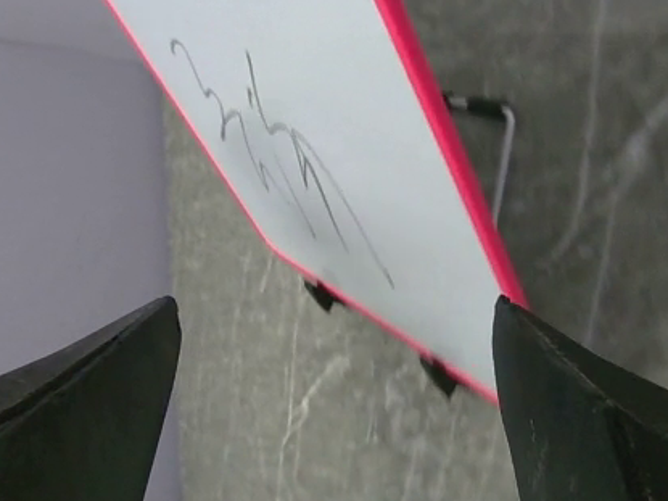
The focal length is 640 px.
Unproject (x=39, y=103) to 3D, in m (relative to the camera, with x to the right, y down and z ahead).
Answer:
(-0.402, -0.200, 0.868)

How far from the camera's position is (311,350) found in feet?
1.857

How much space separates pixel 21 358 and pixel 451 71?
0.708m

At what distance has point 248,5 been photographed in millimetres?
255

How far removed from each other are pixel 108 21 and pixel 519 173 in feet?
2.085

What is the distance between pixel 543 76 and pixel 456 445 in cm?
23.3

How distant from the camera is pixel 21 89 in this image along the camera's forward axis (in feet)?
2.813

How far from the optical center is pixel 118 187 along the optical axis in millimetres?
914

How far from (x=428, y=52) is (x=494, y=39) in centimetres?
5.9

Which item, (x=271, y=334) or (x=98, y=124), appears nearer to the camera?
(x=271, y=334)

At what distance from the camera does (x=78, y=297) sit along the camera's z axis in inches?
34.70

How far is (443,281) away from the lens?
283 mm

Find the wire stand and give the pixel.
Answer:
[504,142]

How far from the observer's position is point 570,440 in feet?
0.303

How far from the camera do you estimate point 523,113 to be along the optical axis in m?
0.347

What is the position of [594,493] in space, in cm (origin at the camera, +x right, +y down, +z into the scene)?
(3.5, 3.2, 8.3)

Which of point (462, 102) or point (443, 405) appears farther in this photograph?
point (443, 405)

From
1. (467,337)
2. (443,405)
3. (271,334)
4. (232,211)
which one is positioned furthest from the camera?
(232,211)
